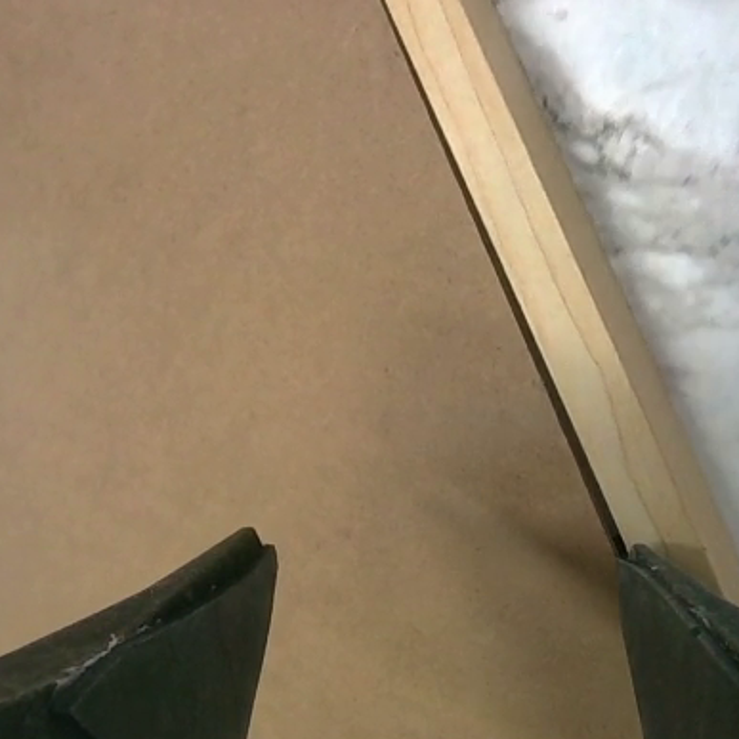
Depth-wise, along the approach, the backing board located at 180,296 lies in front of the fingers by 98 mm.
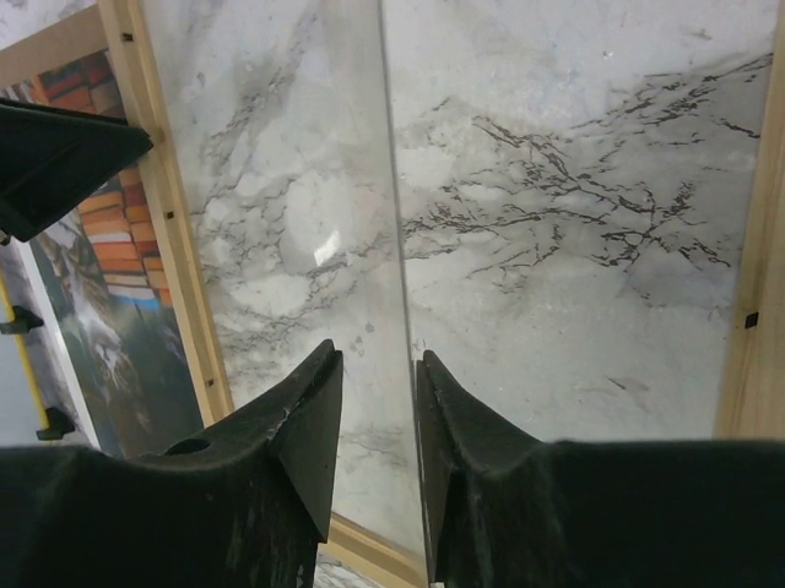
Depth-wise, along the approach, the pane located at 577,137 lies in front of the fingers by 65 mm.
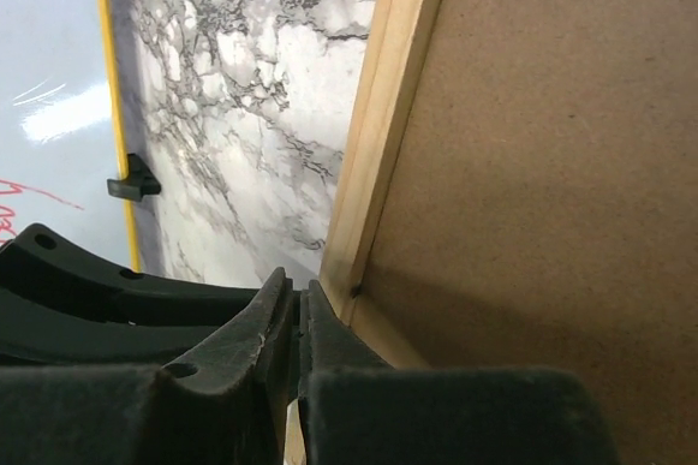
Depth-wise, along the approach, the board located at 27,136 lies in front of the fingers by 215 mm.
